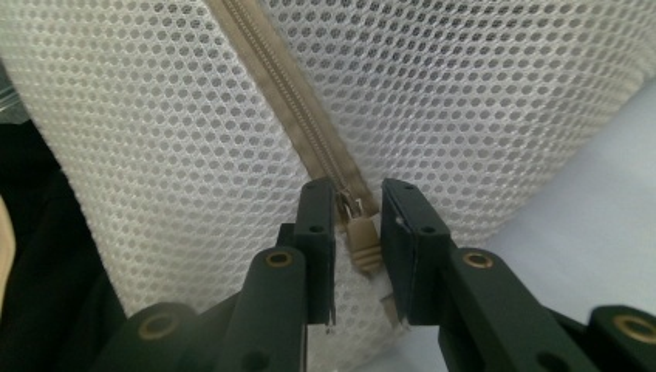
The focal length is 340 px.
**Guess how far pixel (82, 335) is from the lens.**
Pixel (82, 335) appears at a camera distance of 22.5 cm.

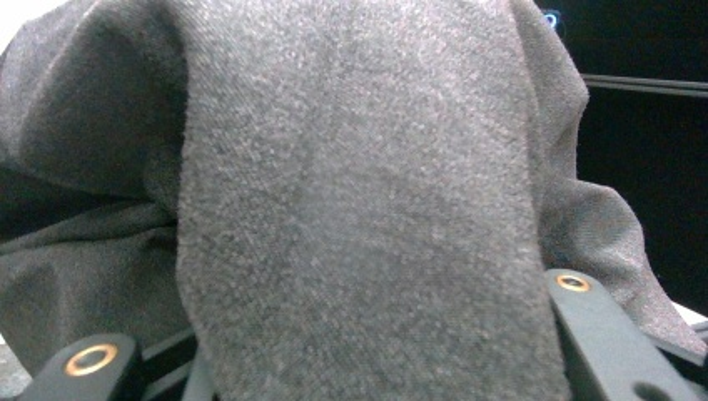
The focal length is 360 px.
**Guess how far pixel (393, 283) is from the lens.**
Pixel (393, 283) appears at a camera distance of 5.8 cm.

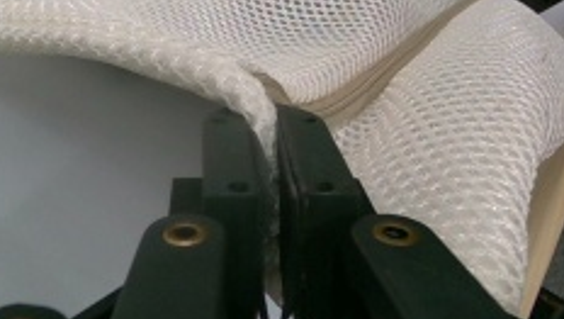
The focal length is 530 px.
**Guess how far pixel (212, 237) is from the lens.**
Pixel (212, 237) appears at a camera distance of 7.1 cm.

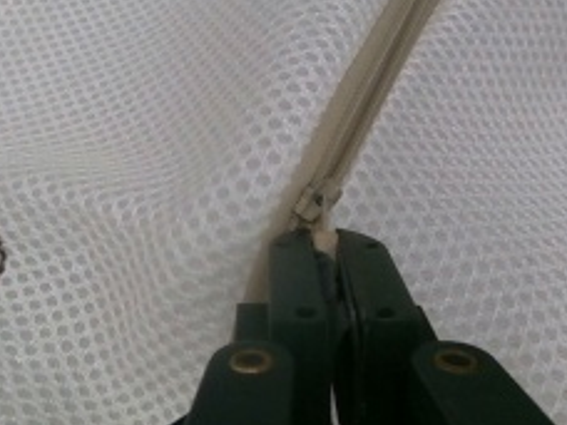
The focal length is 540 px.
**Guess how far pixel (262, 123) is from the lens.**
Pixel (262, 123) appears at a camera distance of 12.8 cm.

